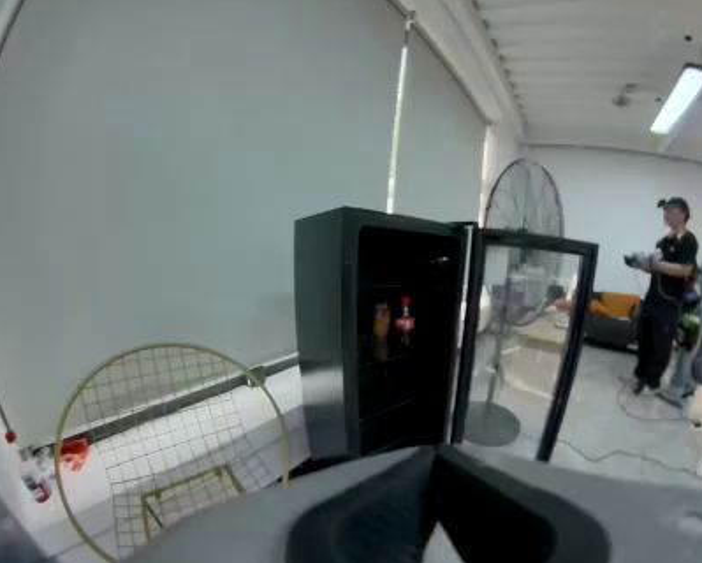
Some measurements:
<question>I want to know how far pixel (370,203) is from the soda bottle at pixel (403,324). In cm, please.</question>
<answer>Around 77.1 cm, point to point.</answer>
<question>Which has the lower depth value, pixel (651,231) or pixel (333,146)?</question>
<answer>The nearer one is pixel (333,146).</answer>
<question>Seen from the camera, which is farther off, the soda bottle at pixel (403,324) or pixel (340,88)?</question>
<answer>I'd go with pixel (340,88).</answer>
<question>If I'm looking through this camera, how far away is pixel (514,331), in cm?</question>
<answer>Depth: 66.0 cm.</answer>
<question>From the camera, how far is pixel (370,203), in cm?</question>
<answer>131.6 cm or so.</answer>
<question>Work out how far pixel (514,331) is from pixel (651,231). In cm, please.</question>
<answer>roughly 273.3 cm</answer>
